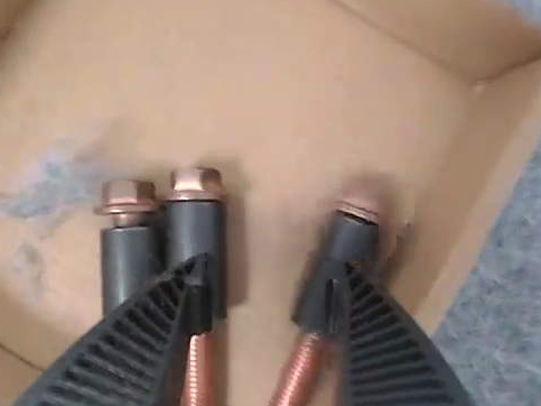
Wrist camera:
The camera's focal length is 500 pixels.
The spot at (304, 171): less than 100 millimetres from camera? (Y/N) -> N
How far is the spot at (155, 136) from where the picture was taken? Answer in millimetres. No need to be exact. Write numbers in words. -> one hundred sixty-one millimetres
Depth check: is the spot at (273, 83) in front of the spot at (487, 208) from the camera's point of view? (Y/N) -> N
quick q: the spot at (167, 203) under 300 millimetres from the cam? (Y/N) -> Y
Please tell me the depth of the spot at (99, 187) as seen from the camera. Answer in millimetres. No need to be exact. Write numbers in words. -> one hundred fifty-nine millimetres
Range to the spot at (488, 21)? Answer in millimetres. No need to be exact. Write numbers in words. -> one hundred thirty-nine millimetres
